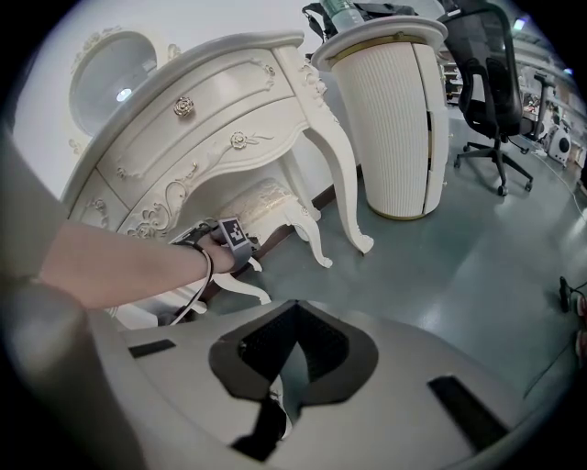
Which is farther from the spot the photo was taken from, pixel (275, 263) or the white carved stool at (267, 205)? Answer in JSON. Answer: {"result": "pixel (275, 263)"}
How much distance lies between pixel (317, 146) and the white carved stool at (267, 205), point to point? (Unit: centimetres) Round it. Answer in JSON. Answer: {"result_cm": 20}
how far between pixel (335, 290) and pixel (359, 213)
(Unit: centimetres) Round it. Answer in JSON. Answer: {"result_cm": 44}
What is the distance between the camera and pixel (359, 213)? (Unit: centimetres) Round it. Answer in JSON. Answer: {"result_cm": 73}
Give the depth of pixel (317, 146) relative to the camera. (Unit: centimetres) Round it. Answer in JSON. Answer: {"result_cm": 32}
